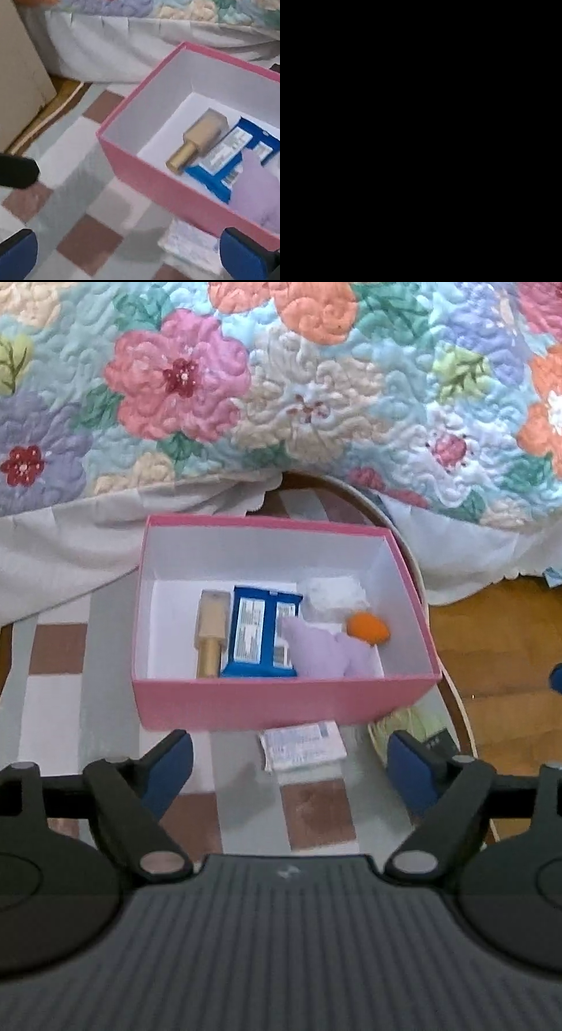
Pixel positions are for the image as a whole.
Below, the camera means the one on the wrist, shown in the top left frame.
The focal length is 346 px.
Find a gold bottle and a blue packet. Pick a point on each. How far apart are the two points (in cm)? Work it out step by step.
Gold bottle: at (195, 141), depth: about 46.6 cm
Blue packet: at (228, 155), depth: about 46.0 cm
Difference across the image: about 4.8 cm
Depth difference = 46.6 - 46.0 = 0.6 cm
Total distance = sqrt(difference across the image^2 + depth difference^2) = sqrt(4.8^2 + 0.6^2) = 4.8 cm
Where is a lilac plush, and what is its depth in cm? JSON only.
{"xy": [265, 192], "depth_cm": 39.8}
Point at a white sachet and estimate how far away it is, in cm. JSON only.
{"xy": [191, 246], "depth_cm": 40.0}
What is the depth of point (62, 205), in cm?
49.2
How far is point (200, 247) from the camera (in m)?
0.396
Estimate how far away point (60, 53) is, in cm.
60.3
